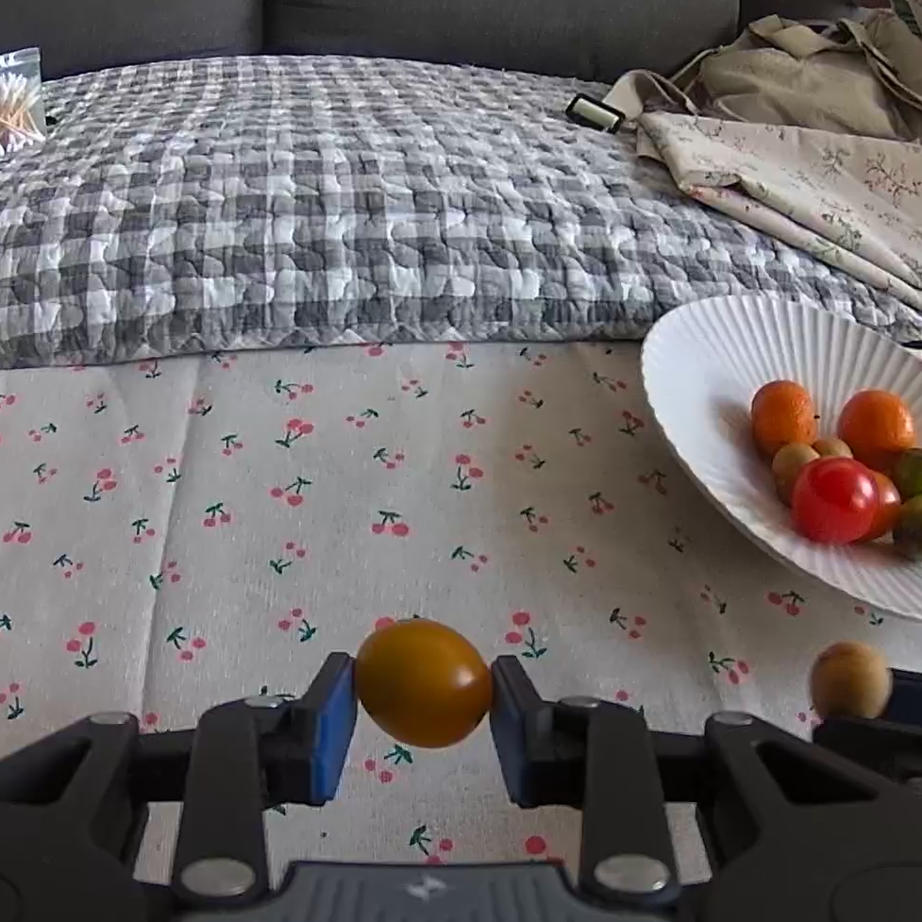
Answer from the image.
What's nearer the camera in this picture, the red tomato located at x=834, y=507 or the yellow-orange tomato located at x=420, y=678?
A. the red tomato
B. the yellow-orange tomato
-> B
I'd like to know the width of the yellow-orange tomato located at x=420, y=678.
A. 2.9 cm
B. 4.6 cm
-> A
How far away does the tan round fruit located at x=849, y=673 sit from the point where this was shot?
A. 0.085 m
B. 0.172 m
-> B
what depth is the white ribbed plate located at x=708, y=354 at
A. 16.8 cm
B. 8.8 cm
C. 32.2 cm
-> C
